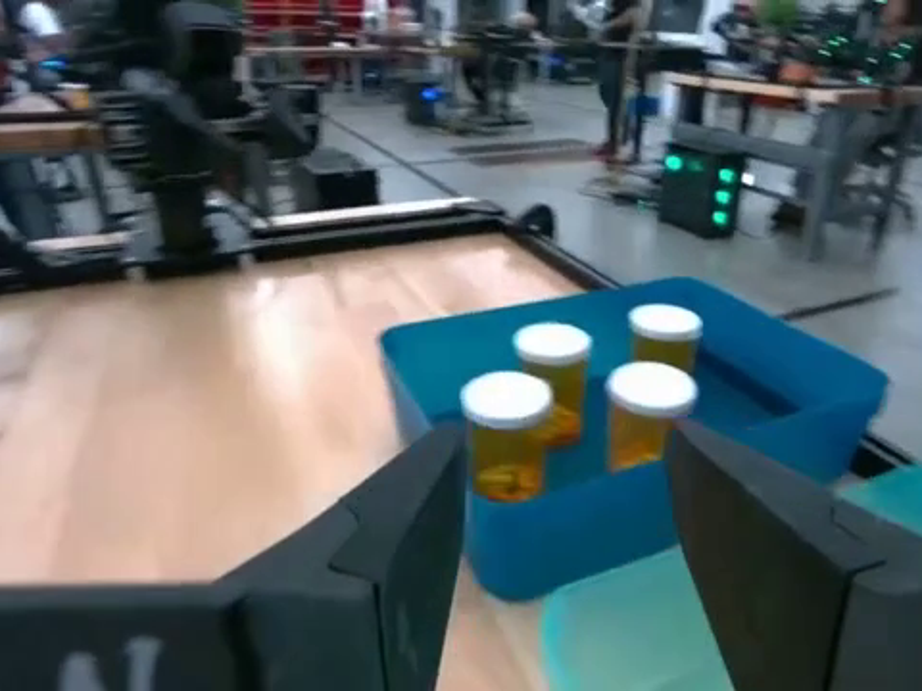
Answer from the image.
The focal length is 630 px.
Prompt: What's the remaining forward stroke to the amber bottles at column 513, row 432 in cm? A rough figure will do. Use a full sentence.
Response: The axial distance from the jaws to the amber bottles at column 513, row 432 is 18cm.

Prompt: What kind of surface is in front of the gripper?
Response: A light wooden tabletop

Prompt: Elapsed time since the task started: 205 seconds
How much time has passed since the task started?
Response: 205 seconds

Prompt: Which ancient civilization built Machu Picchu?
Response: The Inca

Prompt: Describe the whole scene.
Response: A dark two-fingered gripper is over a light wooden table, facing a blue bin that holds amber containers with white lids. A teal object sits in front of the bin. The blurry background shows a large workspace with more tables, equipment, people and green lights.

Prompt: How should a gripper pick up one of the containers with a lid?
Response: Grip its sides gently and lift straight up

